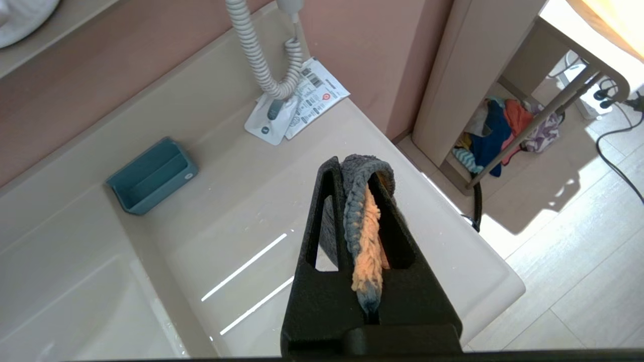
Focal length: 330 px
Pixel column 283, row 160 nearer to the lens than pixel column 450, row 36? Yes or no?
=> yes
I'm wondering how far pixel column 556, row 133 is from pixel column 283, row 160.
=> 113.0 cm
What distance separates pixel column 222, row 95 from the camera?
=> 48.9 cm
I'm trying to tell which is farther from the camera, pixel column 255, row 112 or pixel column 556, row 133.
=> pixel column 556, row 133
